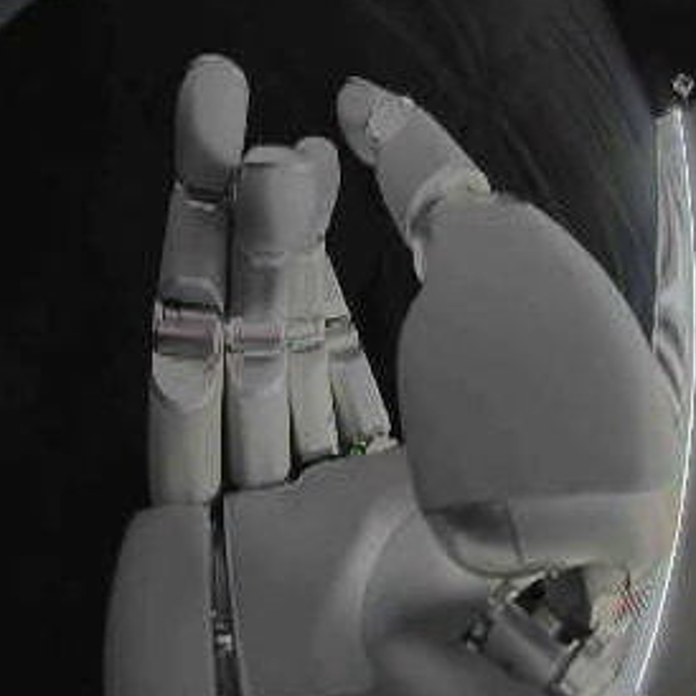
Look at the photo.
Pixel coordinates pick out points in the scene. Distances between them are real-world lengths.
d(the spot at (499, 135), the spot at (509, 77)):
220 millimetres
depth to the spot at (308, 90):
544 millimetres
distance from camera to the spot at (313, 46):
546 millimetres
